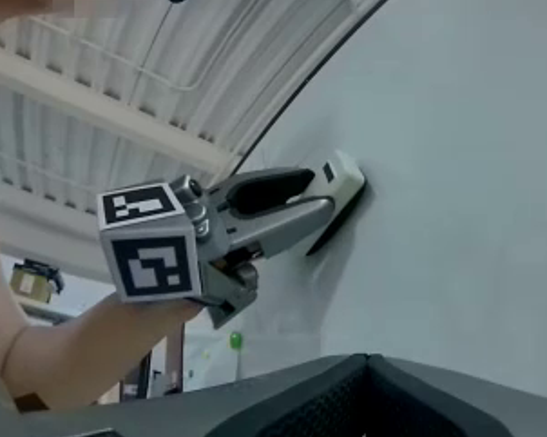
Prompt: What's the distance between pixel (x=165, y=135) and pixel (x=225, y=258)? Answer in feet. Roughly is fine.
Response: It comes to 6 feet.

Prompt: I'd like the distance from the camera to pixel (x=165, y=135). Answer in feet. Roughly is fine.
Response: Its depth is about 6 feet.

Prompt: Give me the range from the camera to pixel (x=223, y=29). Answer in feet. Roughly is fine.
Response: It's 5 feet away.

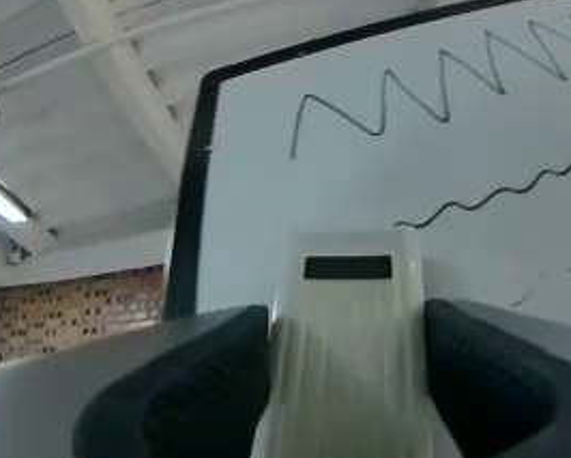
Prompt: What's the distance between pixel (x=138, y=168) and pixel (x=312, y=1)? Answer in feet. Roughly is fine.
Response: It comes to 5 feet.

Prompt: I'd like the distance from the camera to pixel (x=138, y=168). Answer in feet. Roughly is fine.
Response: Its depth is about 7 feet.

Prompt: Give me the range from the camera to pixel (x=245, y=26). Answer in feet. Roughly is fine.
Response: It's 4 feet away.

